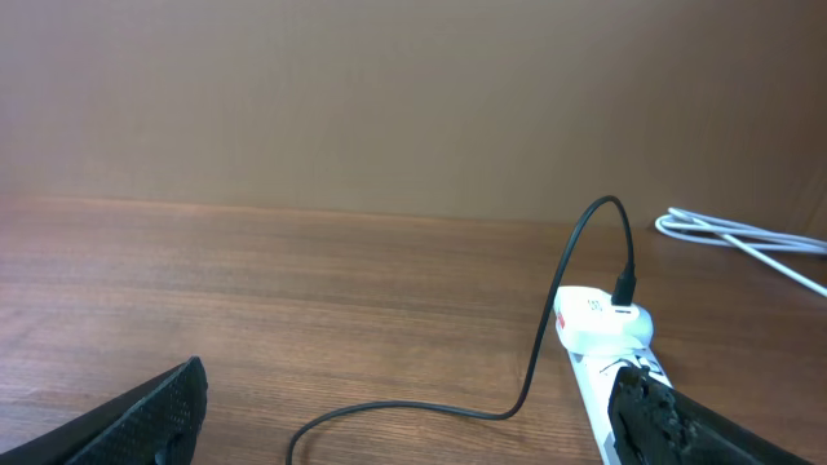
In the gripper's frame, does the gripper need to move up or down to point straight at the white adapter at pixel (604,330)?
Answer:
down
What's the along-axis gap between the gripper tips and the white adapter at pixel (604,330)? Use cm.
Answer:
19.5 cm
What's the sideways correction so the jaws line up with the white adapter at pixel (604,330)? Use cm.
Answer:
15.1 cm to the right
